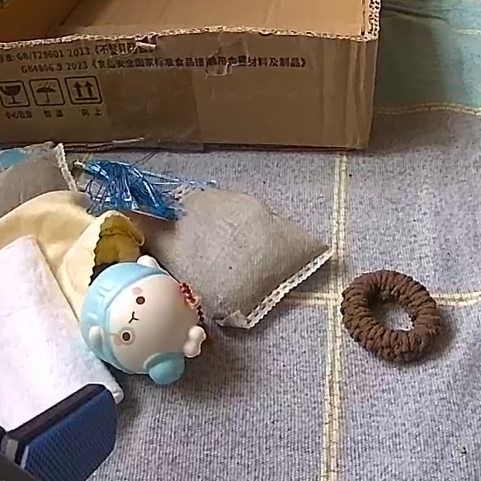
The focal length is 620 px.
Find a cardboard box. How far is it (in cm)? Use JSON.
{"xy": [247, 34], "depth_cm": 29.7}
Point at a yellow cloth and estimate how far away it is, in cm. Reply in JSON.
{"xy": [73, 238], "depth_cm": 27.8}
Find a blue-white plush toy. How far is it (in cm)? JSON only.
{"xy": [141, 324], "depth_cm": 23.1}
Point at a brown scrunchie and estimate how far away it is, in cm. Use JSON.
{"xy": [384, 286], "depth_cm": 28.0}
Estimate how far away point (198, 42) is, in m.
0.300
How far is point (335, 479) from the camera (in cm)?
23.1
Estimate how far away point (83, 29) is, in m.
0.430
